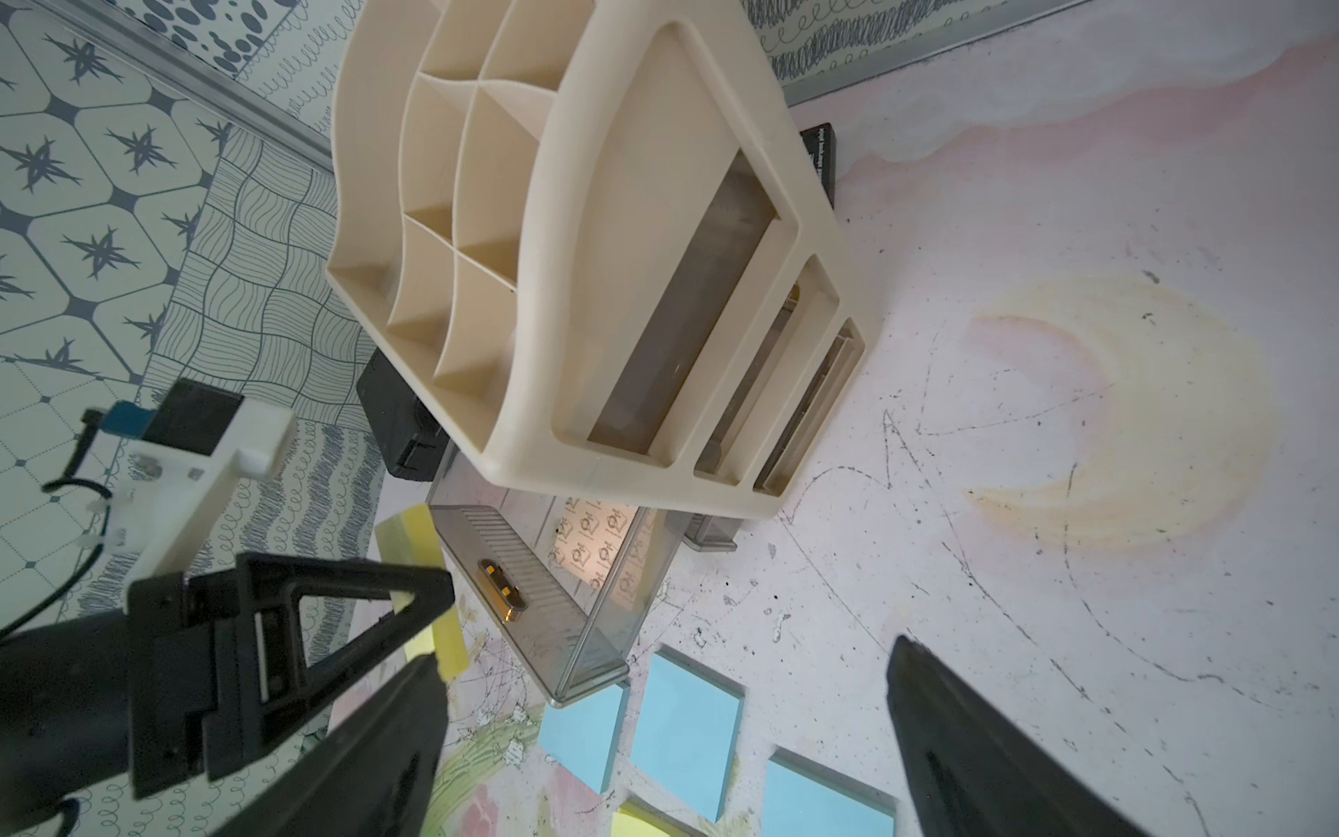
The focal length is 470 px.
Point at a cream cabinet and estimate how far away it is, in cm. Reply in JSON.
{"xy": [615, 217], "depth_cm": 14.4}
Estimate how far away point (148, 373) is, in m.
0.51
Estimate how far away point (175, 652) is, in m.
0.16
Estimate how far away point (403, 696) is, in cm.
8.1
